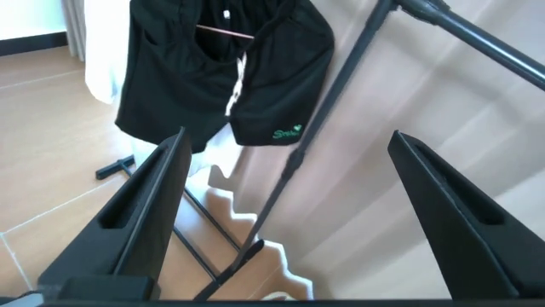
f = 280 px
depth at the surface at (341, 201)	92.9cm.
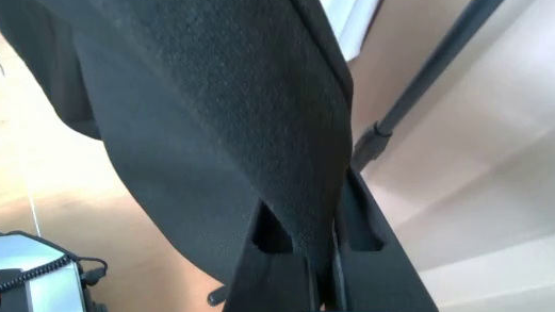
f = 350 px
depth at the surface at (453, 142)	61.0cm.
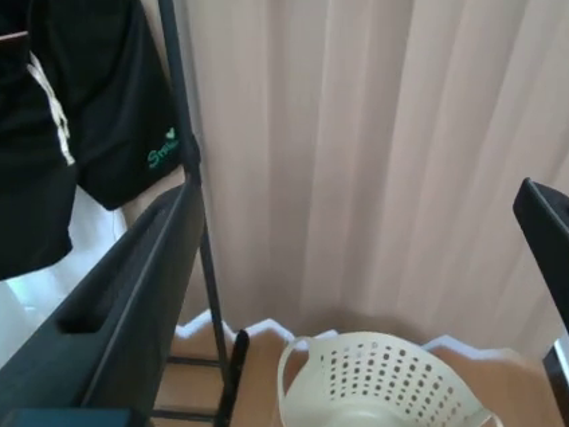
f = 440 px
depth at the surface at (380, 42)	76.1cm.
